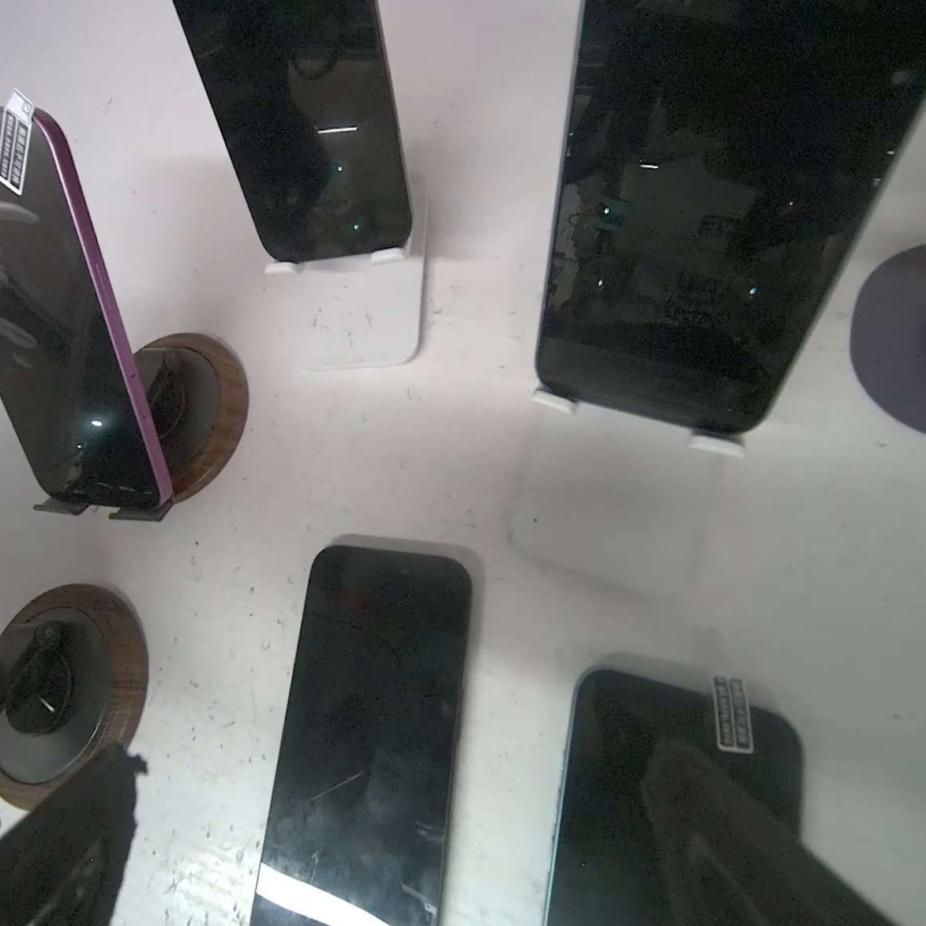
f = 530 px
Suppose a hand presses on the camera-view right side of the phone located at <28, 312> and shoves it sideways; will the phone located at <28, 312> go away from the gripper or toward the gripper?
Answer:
away from the gripper
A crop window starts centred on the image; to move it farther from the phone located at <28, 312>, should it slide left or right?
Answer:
right
